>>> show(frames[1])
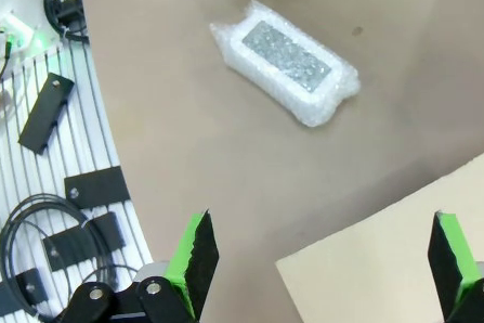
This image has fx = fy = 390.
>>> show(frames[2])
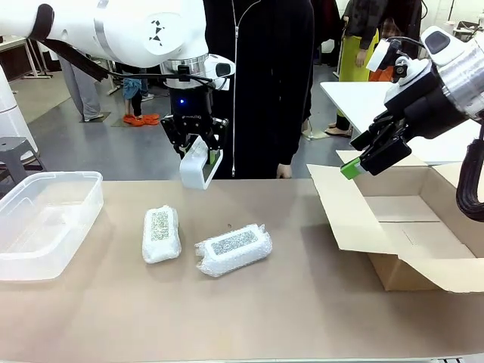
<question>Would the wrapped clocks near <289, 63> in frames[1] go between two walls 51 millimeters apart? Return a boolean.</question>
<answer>False</answer>
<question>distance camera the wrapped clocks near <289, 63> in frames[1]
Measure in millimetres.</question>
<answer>452 millimeters.</answer>
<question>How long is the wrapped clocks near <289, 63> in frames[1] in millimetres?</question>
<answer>157 millimeters.</answer>
